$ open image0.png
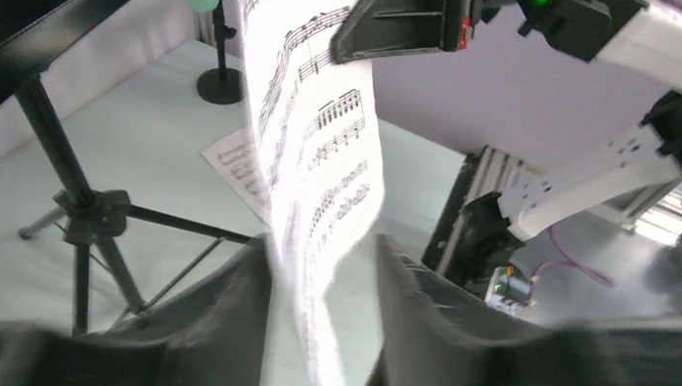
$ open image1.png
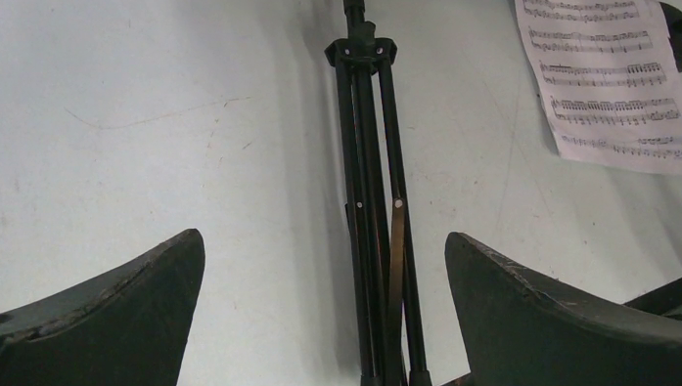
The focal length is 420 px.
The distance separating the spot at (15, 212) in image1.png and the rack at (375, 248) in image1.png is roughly 11.4 inches.
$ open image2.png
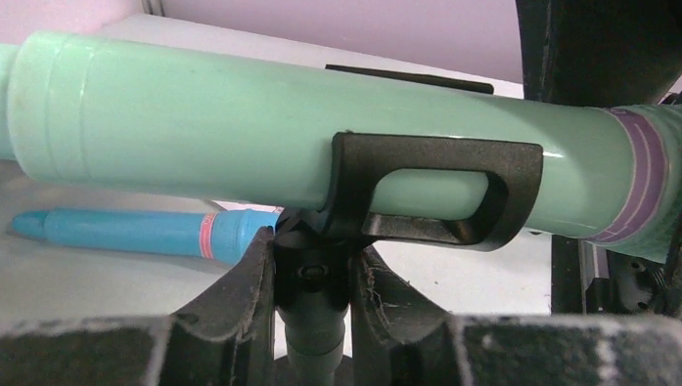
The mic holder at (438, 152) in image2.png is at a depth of 3.4 inches.
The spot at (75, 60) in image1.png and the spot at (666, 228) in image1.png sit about 26.0 inches from each other.
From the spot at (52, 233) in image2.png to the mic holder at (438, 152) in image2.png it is 13.8 inches.
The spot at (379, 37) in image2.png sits 25.8 inches from the camera.
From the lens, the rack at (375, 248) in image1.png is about 13.6 inches away.
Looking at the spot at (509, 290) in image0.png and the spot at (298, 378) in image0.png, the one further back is the spot at (509, 290) in image0.png.
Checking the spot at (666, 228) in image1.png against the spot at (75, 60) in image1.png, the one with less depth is the spot at (75, 60) in image1.png.
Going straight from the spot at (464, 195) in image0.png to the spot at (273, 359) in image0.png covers 18.3 inches.
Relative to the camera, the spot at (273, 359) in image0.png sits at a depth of 22.2 inches.
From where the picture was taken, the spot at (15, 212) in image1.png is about 12.8 inches away.
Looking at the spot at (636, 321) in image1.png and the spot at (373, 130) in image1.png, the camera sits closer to the spot at (636, 321) in image1.png.
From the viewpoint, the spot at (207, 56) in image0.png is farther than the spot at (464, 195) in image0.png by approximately 6.0 inches.
